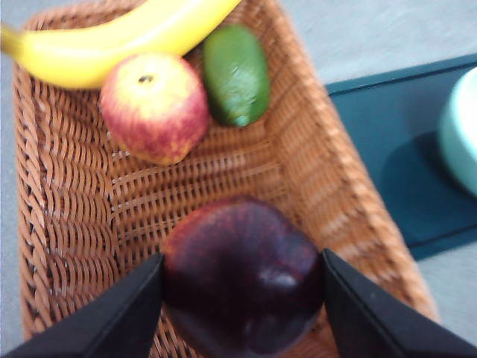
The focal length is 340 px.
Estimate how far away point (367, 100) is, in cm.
30.5
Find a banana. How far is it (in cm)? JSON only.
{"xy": [112, 36], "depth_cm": 23.6}
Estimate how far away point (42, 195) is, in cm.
19.3
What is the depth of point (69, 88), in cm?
23.8
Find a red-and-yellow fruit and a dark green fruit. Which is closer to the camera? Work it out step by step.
Red-and-yellow fruit: pixel (155, 106), depth ≈ 20.5 cm
Dark green fruit: pixel (236, 74), depth ≈ 23.9 cm
Comparison: 20.5 < 23.9
Answer: red-and-yellow fruit
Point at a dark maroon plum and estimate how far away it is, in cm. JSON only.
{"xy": [243, 287], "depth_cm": 10.1}
